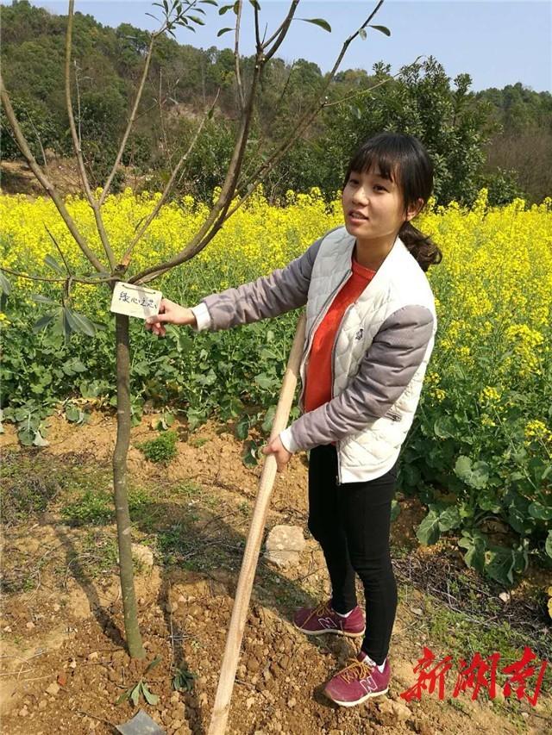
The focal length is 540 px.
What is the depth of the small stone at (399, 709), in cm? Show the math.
Endpoints: (392, 712), (411, 712)
Actual span ≈ 7.0 cm
Span in pixels = 411 - 392 = 19 px
Depth = focal length × actual span / span in pixels = 540 × 7.0 / 19 = 198.9 cm
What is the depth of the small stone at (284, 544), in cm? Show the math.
Endpoints: (284, 524), (284, 568)
Actual span ≈ 21.8 cm
Span in pixels = 568 - 524 = 44 px
Depth = focal length × actual span / span in pixels = 540 × 21.8 / 44 = 267.5 cm
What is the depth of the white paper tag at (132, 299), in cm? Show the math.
Endpoints: (112, 296), (160, 307)
Actual span ≈ 13.6 cm
Span in pixels = √((160 - 112)² + (307 - 296)²) = 49 px
Depth = focal length × actual span / span in pixels = 540 × 13.6 / 49 = 149.9 cm
